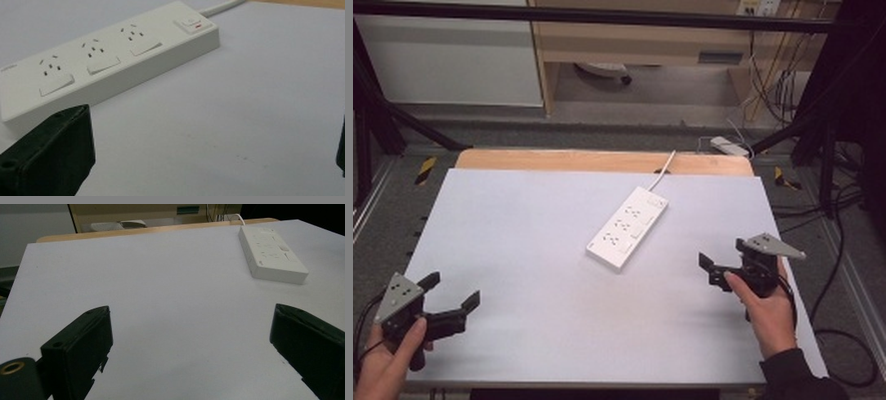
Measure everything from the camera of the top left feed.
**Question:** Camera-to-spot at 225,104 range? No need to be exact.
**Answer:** approx. 0.22 metres

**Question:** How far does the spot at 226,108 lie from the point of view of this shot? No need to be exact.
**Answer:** approx. 0.22 metres

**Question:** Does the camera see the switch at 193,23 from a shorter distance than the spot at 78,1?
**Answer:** yep

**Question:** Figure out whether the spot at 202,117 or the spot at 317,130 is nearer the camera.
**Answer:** the spot at 317,130

